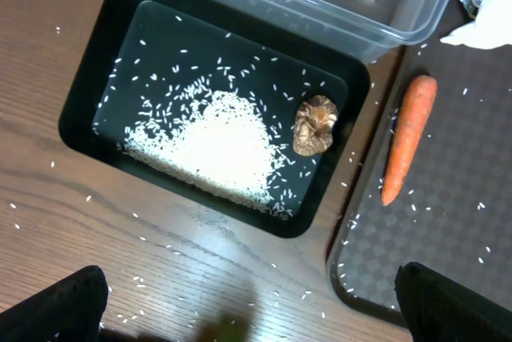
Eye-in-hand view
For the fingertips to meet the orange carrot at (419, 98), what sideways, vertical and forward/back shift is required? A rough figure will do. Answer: Right 0.17 m / up 0.00 m / forward 0.23 m
